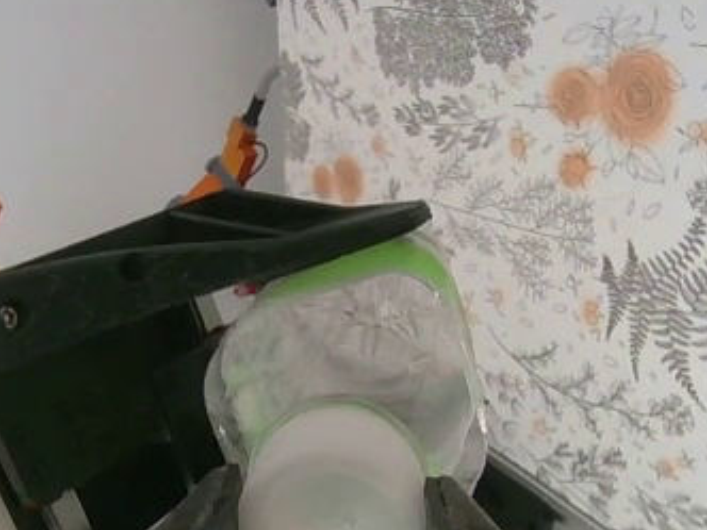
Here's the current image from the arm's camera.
How far is the white cap near (333,507) from the end of the gripper fingers, in mm? Just the number.
11
